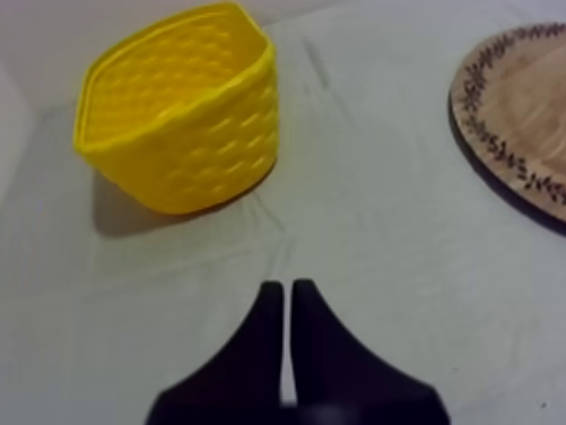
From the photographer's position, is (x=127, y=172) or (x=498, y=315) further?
(x=127, y=172)

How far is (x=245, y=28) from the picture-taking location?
1.377ft

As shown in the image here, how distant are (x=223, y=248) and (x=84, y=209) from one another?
207mm

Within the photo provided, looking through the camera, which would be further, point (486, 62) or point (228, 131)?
point (486, 62)

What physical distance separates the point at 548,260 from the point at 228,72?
1.355 feet

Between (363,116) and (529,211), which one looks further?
(363,116)

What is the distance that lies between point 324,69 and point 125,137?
0.287 meters

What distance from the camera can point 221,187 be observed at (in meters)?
0.384

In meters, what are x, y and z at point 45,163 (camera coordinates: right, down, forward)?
(-0.351, -0.073, 0.576)

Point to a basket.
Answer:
(179, 106)

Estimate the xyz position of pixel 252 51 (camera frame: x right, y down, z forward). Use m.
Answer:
(-0.030, -0.162, 0.419)

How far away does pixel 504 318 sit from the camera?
0.861 ft

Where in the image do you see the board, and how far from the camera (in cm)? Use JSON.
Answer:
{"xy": [533, 123], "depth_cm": 35.9}

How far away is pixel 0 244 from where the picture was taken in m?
0.481

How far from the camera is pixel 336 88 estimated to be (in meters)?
0.483

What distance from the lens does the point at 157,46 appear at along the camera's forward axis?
0.488 metres

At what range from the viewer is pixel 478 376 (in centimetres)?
24.3

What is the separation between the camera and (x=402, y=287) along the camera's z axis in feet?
0.992

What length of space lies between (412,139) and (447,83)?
0.326 ft
